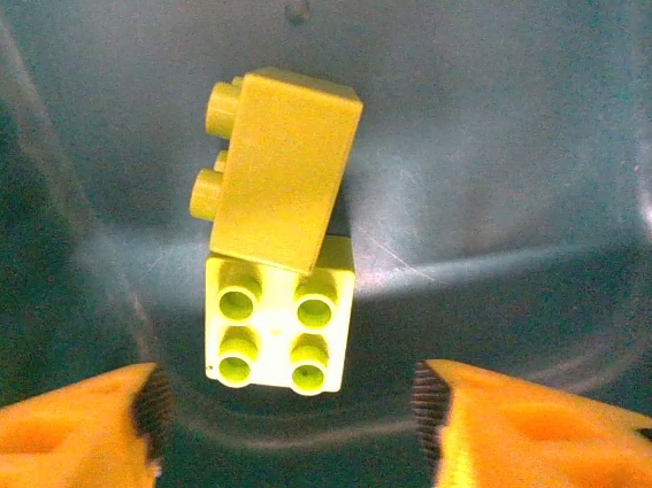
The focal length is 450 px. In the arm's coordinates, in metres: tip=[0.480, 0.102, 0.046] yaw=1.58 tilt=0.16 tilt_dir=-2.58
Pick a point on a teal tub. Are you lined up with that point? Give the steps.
Teal tub: at (490, 109)
Going straight down, the gripper lands at: (295, 364)
Offset right in the image ≈ 0.042 m
Offset up in the image ≈ 0.054 m
Image right, in the arm's axes = (cos(yaw), sin(yaw)) = (cos(1.58), sin(1.58)) = (-0.009, 1.000)
Image up, in the arm's axes = (-sin(yaw), cos(yaw)) = (-1.000, -0.009)
Move = offset right * image right + offset up * image up = 0.042 * (-0.009, 1.000) + 0.054 * (-1.000, -0.009) = (-0.054, 0.042) m
Goal = tip + move = (0.480, 0.102) + (-0.054, 0.042) = (0.426, 0.144) m
Distance to move = sqrt((-0.054)^2 + 0.042^2) = 0.068 m
Lined up (within 0.02 m)? 0.068 >= 0.02, so no
